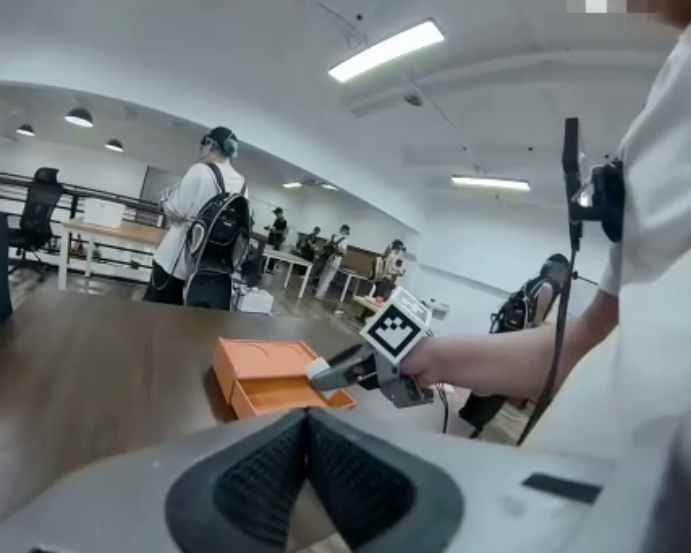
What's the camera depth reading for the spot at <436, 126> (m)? Approximately 3.36 meters.
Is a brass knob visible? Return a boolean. False
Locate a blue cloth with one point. This image doesn't seem to have a blue cloth in it.
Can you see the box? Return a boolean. True
